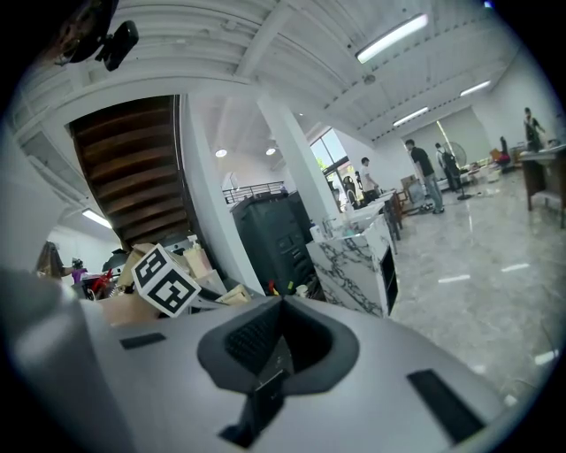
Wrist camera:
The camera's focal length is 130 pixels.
Camera-to-point at (269, 201) range? Answer in a sentence.
The point at (269, 201) sits about 1196 mm away.
Camera-to-point at (393, 290) range? Answer in a sentence.
The point at (393, 290) sits about 759 mm away.
Camera-to-point at (257, 276) range? Answer in a sentence.
The point at (257, 276) sits about 1157 mm away.
